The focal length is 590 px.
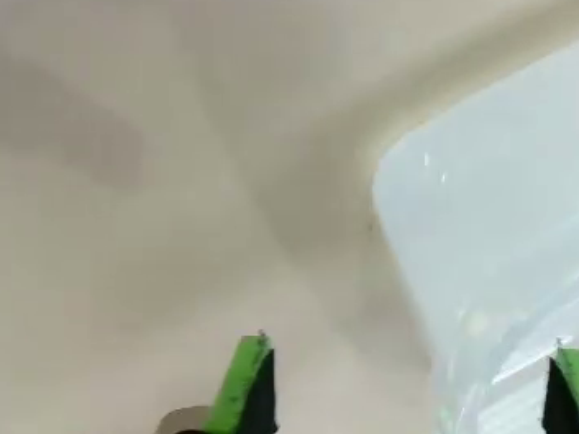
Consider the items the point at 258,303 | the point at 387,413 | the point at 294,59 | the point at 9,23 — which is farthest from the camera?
the point at 387,413

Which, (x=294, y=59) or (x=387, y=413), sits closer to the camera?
(x=294, y=59)

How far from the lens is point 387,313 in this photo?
0.236m

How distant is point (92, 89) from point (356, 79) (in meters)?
0.078

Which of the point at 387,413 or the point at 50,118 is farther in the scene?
the point at 387,413

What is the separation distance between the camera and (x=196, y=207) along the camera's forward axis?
0.613ft

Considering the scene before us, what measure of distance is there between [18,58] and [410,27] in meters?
0.114

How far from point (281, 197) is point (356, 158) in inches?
1.09

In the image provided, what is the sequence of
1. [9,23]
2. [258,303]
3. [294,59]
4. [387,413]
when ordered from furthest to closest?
1. [387,413]
2. [258,303]
3. [294,59]
4. [9,23]

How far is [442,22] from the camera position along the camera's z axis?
174 mm

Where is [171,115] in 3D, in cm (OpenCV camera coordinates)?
(-3.5, -2.9, 16.9)

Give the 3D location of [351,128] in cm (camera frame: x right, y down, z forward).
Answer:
(1.9, -2.8, 18.6)

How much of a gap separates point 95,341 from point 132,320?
1.7cm

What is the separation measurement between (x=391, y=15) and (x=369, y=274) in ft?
0.320

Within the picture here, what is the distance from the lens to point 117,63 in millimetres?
156

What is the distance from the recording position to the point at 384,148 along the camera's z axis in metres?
0.193

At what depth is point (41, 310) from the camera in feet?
0.628

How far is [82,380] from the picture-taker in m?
0.213

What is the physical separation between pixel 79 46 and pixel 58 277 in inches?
3.02

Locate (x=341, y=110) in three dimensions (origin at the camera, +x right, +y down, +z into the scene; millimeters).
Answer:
(16, -33, 182)

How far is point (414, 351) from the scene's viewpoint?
0.833ft

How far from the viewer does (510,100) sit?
19.3 cm

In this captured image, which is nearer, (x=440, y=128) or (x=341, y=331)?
(x=440, y=128)
